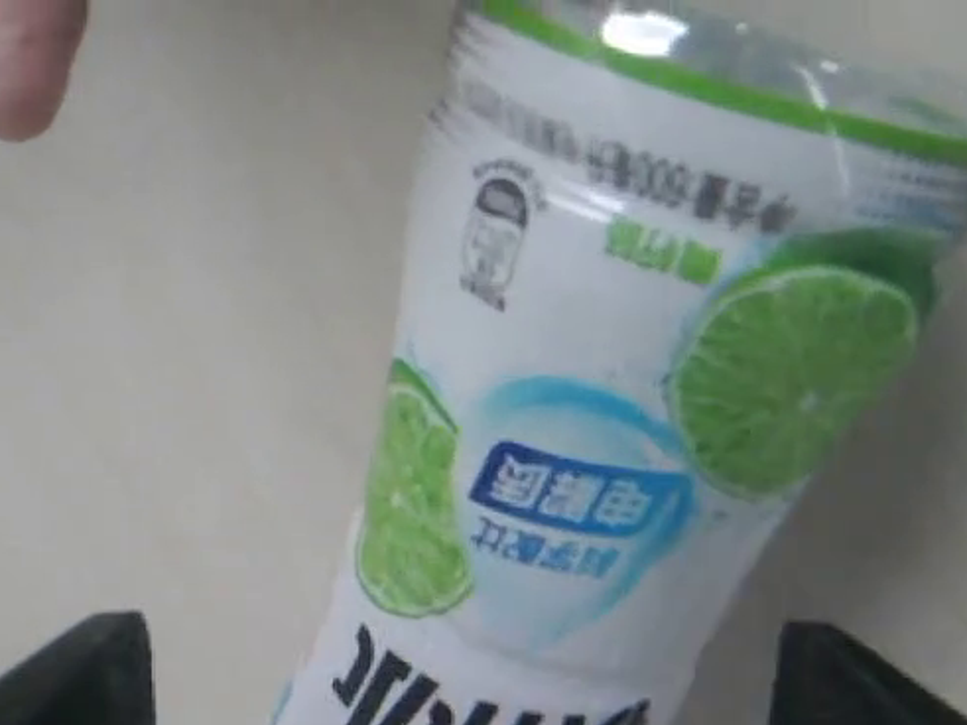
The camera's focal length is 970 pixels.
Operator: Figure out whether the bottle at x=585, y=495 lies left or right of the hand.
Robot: Right.
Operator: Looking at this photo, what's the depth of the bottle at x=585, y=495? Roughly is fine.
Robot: 12 cm from the camera.
